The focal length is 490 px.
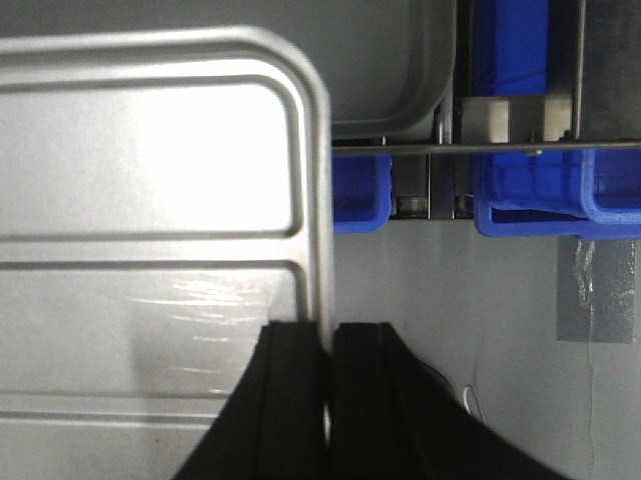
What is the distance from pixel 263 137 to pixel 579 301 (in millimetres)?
1105

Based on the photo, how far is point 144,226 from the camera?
12.9cm

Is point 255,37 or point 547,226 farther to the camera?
point 547,226

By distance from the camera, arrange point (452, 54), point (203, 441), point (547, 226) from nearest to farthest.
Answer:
point (203, 441) → point (452, 54) → point (547, 226)

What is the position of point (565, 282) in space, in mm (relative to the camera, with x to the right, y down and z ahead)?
(521, 129, 1056)

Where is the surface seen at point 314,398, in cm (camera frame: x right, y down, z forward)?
(-0.1, 3.0, 8.5)

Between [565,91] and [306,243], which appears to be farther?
[565,91]

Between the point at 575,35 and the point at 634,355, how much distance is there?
0.733m

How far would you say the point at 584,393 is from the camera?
40.92 inches

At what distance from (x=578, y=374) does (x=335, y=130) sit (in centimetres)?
101.9

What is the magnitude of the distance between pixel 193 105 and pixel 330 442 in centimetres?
8.6

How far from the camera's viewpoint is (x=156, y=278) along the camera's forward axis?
0.432 feet

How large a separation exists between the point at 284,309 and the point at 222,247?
2.3cm

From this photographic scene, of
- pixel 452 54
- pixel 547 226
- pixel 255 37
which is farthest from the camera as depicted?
pixel 547 226

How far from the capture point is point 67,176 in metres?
0.129

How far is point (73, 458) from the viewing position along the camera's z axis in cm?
14.5

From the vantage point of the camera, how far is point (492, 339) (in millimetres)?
1055

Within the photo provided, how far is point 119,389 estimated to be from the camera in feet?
0.456

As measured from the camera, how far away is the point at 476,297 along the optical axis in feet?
3.478

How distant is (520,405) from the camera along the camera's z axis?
3.500ft

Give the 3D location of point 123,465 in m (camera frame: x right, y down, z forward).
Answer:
(-0.056, 0.070, 0.143)

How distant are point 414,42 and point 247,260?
0.173m

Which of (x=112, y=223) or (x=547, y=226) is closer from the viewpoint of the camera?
(x=112, y=223)
